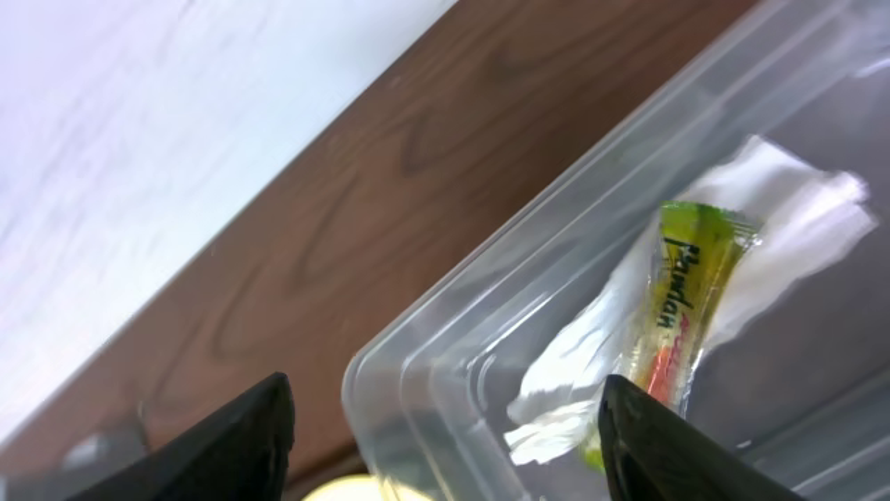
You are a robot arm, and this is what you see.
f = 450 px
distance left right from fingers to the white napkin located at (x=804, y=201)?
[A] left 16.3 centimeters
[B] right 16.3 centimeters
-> [B]
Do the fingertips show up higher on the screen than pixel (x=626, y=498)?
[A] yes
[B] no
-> [A]
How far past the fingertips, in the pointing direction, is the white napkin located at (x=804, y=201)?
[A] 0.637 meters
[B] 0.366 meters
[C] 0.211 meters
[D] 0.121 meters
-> [D]
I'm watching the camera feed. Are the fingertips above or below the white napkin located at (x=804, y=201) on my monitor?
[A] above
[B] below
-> [B]
